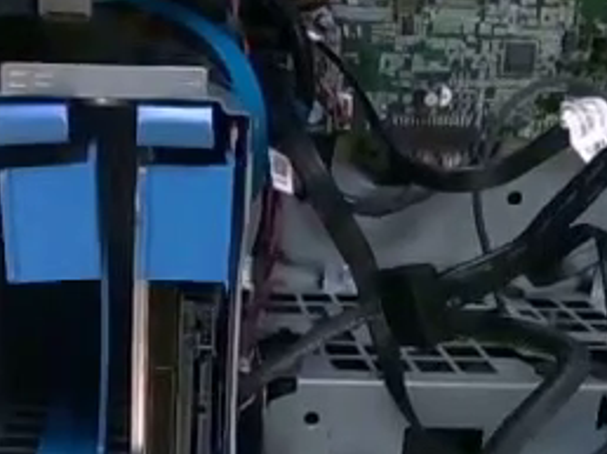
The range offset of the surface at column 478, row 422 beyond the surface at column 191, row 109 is 9 centimetres.
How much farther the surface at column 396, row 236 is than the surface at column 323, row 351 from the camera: 7 centimetres.
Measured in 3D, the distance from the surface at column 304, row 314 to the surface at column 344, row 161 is 6 centimetres.
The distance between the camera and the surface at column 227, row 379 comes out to 22 centimetres.
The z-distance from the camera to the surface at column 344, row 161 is 35 centimetres.
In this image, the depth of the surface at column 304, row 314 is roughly 33 centimetres.
